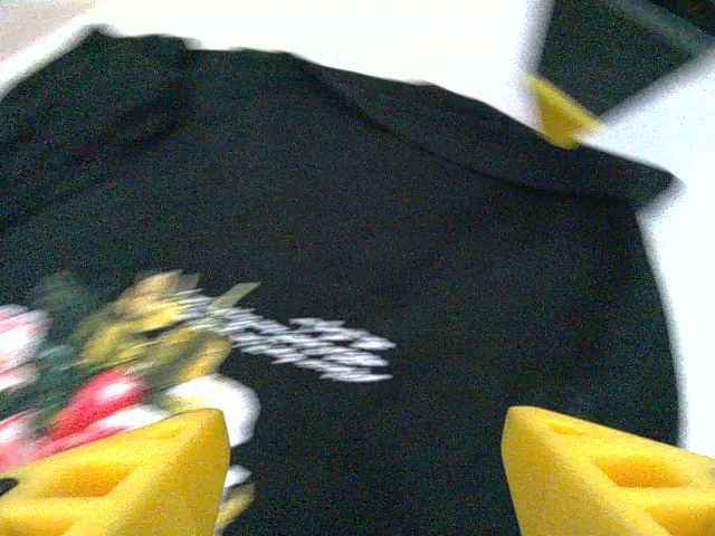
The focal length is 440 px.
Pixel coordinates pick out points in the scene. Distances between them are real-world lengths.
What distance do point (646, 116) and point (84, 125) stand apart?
0.40 meters

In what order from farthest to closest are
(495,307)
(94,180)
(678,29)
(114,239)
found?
(94,180) > (114,239) > (495,307) > (678,29)

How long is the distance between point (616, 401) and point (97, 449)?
193mm

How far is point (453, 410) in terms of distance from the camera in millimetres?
186

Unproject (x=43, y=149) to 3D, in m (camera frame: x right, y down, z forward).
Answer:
(-0.224, -0.084, 0.309)

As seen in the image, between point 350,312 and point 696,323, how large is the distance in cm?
16.9

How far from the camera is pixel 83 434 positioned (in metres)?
0.20

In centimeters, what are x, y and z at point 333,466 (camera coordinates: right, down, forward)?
(-1.0, 8.0, 17.7)

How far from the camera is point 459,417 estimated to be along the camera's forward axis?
18.4cm

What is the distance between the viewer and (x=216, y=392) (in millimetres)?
201

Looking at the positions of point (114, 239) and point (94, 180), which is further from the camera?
point (94, 180)

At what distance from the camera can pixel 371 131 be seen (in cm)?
29.8

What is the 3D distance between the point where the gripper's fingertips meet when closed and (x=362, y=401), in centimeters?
10.0

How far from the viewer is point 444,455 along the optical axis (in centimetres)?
17.6

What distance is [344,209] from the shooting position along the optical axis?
25.8 cm

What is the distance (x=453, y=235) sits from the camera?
0.24 m

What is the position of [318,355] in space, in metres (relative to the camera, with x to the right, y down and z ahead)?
(-0.018, 0.041, 0.206)

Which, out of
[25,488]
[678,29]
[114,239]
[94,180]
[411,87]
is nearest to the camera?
[25,488]

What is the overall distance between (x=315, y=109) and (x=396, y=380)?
0.21m

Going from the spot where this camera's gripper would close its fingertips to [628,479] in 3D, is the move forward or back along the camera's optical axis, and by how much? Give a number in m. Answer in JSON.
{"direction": "back", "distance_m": 0.021}

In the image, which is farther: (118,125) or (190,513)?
(118,125)

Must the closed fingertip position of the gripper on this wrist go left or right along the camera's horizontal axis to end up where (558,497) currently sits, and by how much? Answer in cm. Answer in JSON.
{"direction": "right", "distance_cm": 3.1}

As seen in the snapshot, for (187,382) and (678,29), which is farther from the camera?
(187,382)

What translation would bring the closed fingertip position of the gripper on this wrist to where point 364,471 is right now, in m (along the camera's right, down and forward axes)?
(0.001, 0.047, 0.081)

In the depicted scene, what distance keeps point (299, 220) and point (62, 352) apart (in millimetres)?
140

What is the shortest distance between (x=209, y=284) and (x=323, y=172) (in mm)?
99

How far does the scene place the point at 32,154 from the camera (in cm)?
30.6
